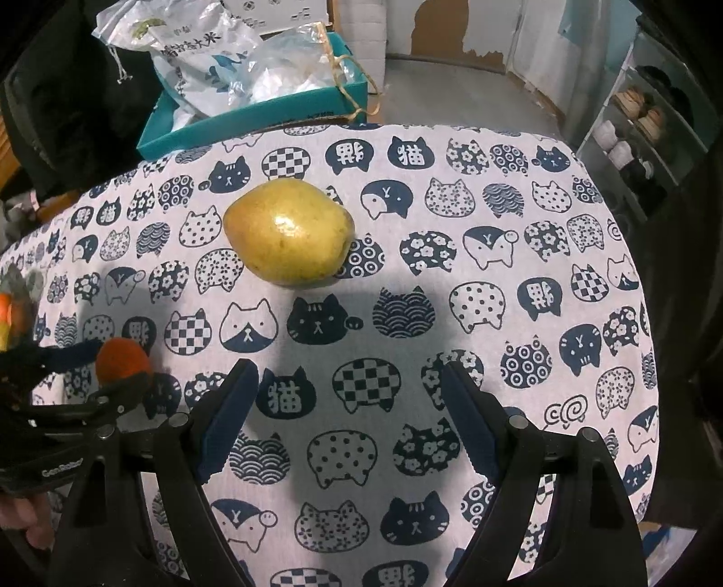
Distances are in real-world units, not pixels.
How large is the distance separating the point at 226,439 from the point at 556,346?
0.200 meters

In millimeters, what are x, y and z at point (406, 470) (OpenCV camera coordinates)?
(33, 103, 135)

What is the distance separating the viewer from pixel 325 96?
0.298 m

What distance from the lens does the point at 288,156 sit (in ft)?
0.684

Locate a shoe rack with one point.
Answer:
(641, 118)

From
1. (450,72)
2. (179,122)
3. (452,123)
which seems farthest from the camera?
(450,72)

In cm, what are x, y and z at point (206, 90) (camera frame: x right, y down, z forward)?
(-22.6, -32.0, 31.1)

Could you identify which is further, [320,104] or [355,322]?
[320,104]

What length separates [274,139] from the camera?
0.210 metres

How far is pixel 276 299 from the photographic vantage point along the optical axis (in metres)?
0.183

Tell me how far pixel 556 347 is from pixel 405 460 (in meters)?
0.128

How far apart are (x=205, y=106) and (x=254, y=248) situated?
355 mm

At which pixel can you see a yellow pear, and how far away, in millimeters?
[289, 231], 140 millimeters

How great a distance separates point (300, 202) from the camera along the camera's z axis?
143 mm

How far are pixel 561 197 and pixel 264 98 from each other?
382mm

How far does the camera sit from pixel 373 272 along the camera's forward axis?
18.7cm

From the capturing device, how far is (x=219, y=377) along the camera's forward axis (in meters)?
0.163

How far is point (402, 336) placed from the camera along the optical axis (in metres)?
0.170

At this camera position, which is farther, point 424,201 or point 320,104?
point 320,104

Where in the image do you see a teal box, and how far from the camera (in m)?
[253, 113], 0.296 m
